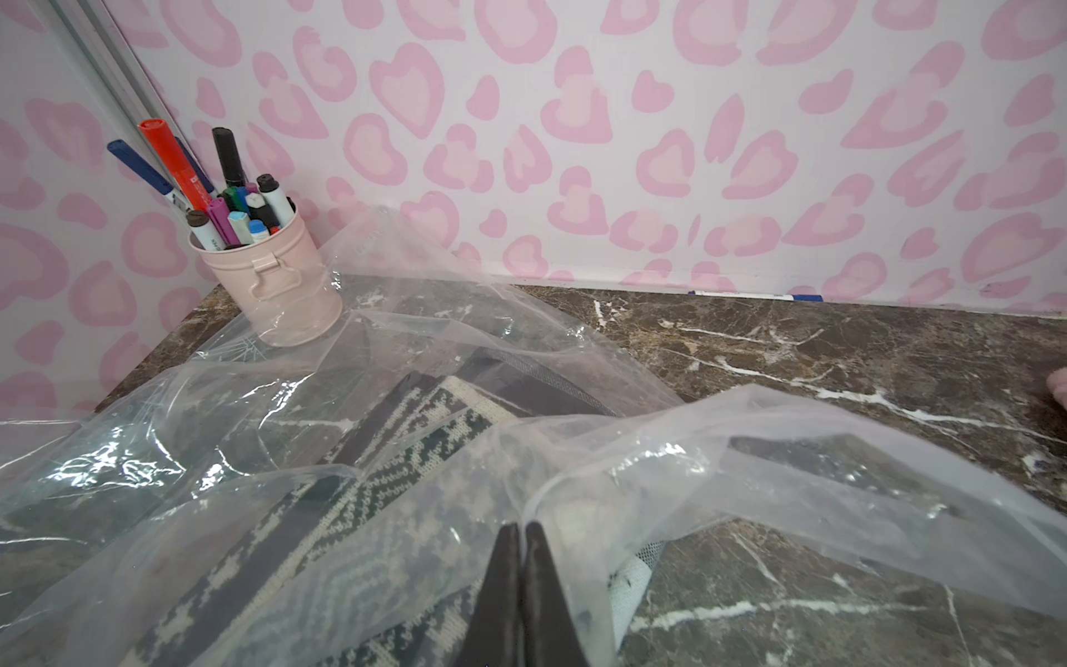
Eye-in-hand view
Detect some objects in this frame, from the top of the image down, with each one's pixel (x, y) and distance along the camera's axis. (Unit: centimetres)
- red marker: [157, 132], 26.5 cm
- blue marker: [119, 148], 28.2 cm
- black marker: [234, 174], 33.1 cm
- black marker: [259, 209], 32.4 cm
- purple marker: [218, 211], 31.0 cm
- white marker: [239, 221], 31.5 cm
- white marker: [200, 223], 30.4 cm
- pink pen cup: [281, 282], 35.3 cm

